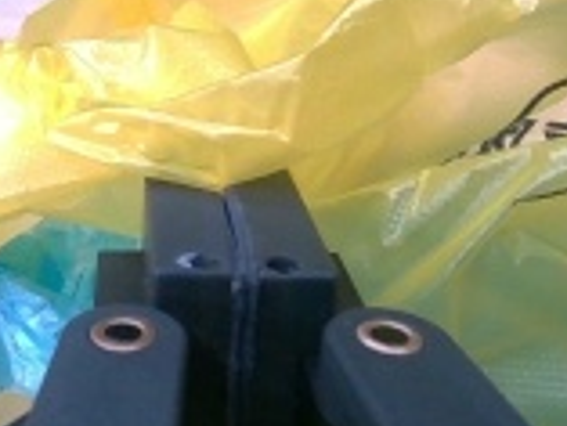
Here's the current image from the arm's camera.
more distant of the surface at (218, 420) / the surface at (460, 70): The surface at (460, 70).
the surface at (391, 110) distance from viewpoint: 12.0 centimetres.
the surface at (294, 23) depth estimate: 15.2 centimetres.
the surface at (518, 380) distance from lens: 11.9 centimetres.
farther one between the surface at (250, 12) and the surface at (550, 16): The surface at (250, 12).
the surface at (550, 16) ↔ the surface at (460, 70) distance: 1.5 centimetres.
